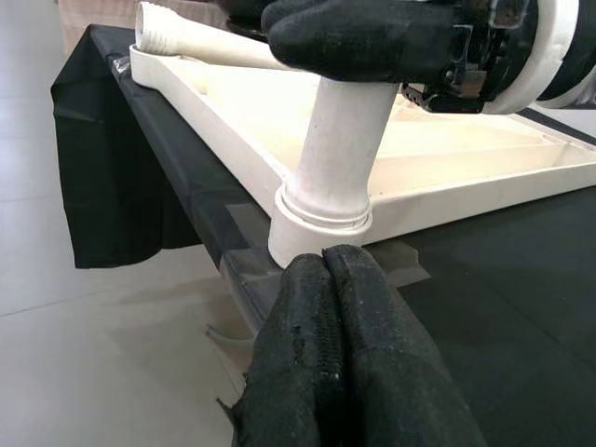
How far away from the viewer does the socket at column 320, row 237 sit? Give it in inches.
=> It's 7.8in away.
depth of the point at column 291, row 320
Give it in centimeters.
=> Roughly 6.7cm from the viewpoint.
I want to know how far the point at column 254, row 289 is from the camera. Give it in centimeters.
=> It's about 20.5cm away.
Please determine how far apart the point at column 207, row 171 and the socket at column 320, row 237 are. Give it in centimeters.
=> ~14.5cm
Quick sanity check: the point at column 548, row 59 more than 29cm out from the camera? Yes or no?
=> no
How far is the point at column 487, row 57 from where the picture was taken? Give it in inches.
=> Maybe 5.4in.
